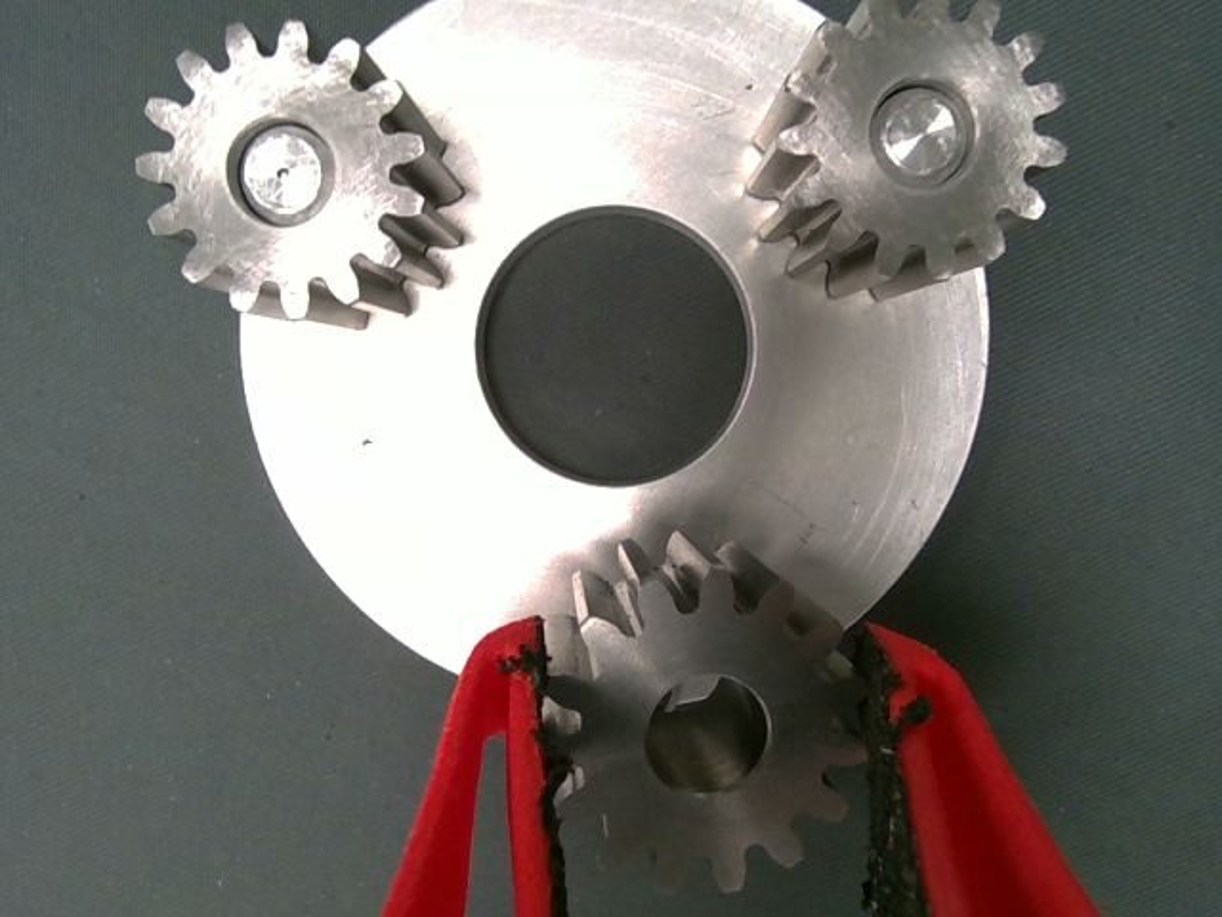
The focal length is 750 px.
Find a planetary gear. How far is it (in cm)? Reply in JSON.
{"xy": [707, 692], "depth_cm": 9.9}
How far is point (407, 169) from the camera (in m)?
0.108
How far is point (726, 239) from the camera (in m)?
0.135
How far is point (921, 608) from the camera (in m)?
0.149
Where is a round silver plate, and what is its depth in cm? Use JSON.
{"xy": [569, 106], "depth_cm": 13.1}
